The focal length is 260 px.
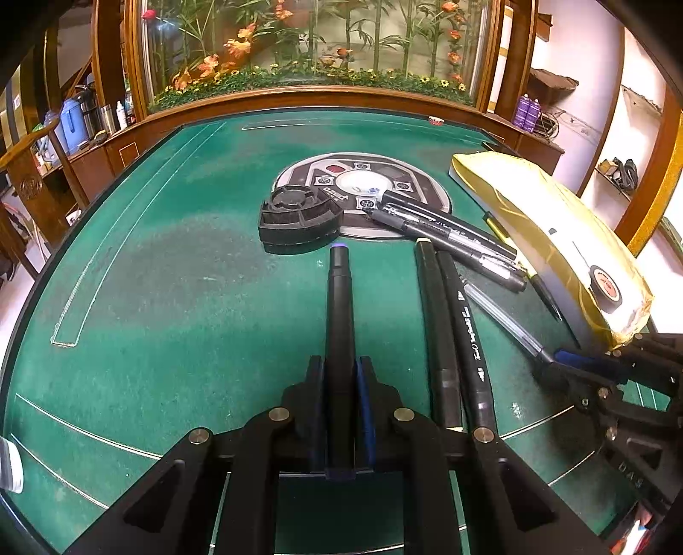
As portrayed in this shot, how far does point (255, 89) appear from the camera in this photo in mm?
921

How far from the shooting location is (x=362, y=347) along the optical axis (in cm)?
15.2

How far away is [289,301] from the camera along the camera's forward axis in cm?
17.0

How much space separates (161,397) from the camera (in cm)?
12.1

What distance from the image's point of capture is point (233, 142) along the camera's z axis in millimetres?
369

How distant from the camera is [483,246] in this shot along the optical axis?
0.21 m

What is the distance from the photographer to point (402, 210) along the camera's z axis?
8.84 inches

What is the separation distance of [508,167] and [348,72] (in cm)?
109.7

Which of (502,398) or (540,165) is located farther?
(540,165)

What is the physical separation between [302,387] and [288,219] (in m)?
0.13

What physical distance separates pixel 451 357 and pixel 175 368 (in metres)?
0.16

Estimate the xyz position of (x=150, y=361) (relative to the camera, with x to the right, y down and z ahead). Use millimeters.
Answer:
(-121, 43, 134)

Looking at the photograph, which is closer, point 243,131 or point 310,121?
point 243,131

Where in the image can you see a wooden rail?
[299,96]

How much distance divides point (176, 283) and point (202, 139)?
39.0 centimetres

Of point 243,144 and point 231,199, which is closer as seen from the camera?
point 231,199

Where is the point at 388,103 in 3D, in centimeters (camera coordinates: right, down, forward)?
(24.5, -92.3, 100.4)

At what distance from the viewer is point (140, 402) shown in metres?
0.12
